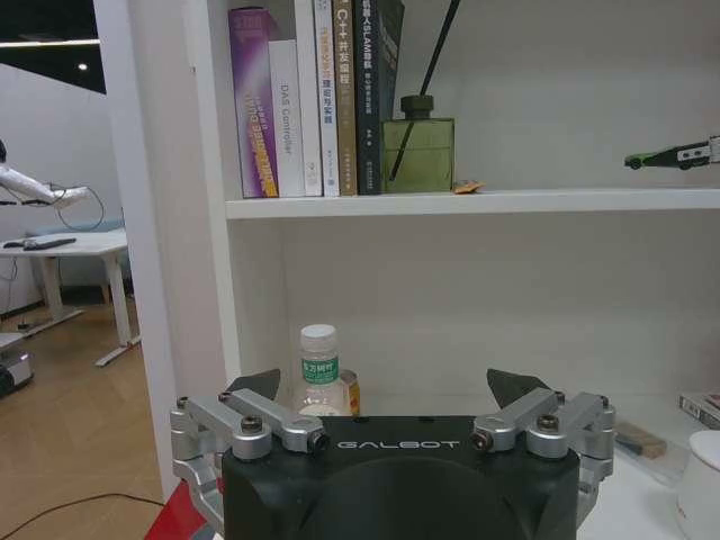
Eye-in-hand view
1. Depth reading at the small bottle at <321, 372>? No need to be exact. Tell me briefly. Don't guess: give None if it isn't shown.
19 inches, roughly.
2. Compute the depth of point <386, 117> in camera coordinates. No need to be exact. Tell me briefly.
Around 22 inches.
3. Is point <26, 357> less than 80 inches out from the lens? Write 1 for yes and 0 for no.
0
